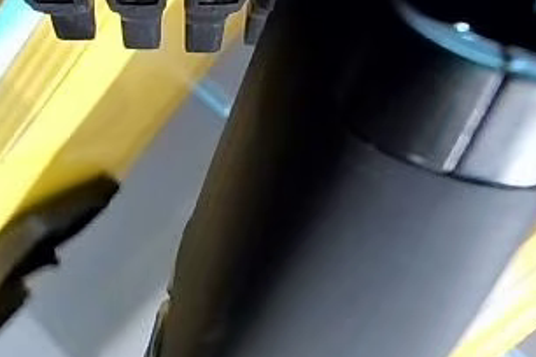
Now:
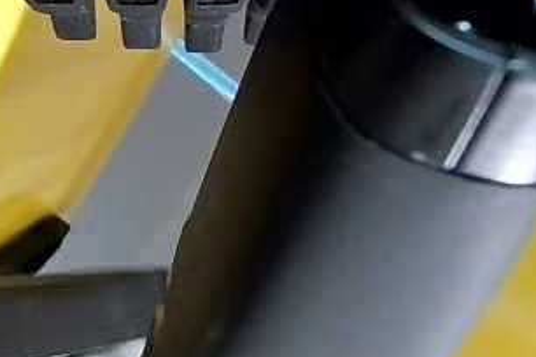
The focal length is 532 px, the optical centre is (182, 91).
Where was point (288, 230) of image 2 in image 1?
on the gripper
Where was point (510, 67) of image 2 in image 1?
on the gripper
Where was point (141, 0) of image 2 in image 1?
on the gripper
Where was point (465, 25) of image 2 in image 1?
on the gripper
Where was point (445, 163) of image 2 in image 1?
on the gripper
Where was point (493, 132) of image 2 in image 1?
on the gripper
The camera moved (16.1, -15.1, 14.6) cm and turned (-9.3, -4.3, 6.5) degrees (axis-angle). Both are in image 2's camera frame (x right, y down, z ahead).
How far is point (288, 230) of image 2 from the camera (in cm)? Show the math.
In image 1: it moves with the camera, so can't triangulate
Estimated depth ≈ 5.7 cm
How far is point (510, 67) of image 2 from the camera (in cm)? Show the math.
In image 1: it moves with the camera, so can't triangulate
Estimated depth ≈ 4.3 cm
